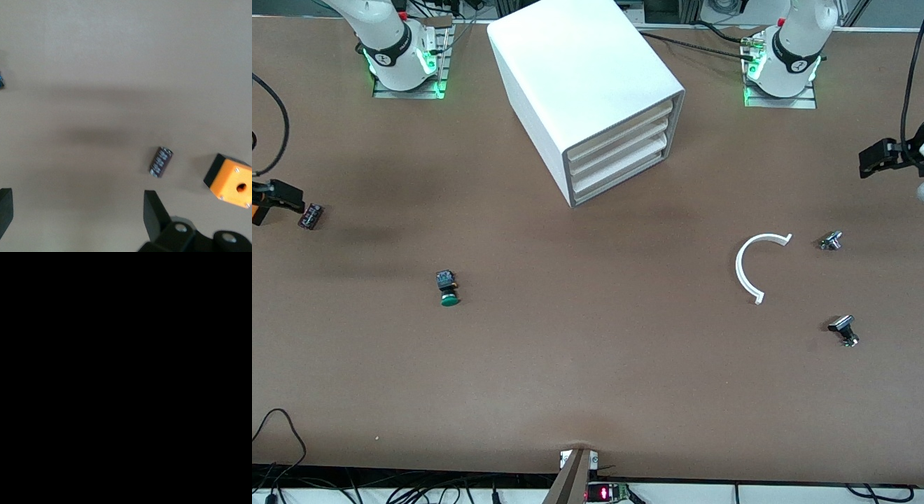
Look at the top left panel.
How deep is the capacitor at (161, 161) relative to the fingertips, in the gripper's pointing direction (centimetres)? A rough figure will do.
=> ~30 centimetres
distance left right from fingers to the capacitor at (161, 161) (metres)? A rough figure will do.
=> 0.16 metres right
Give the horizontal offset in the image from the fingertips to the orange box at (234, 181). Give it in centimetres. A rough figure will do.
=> 30 centimetres right
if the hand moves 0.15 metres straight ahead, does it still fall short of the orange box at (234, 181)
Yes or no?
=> yes
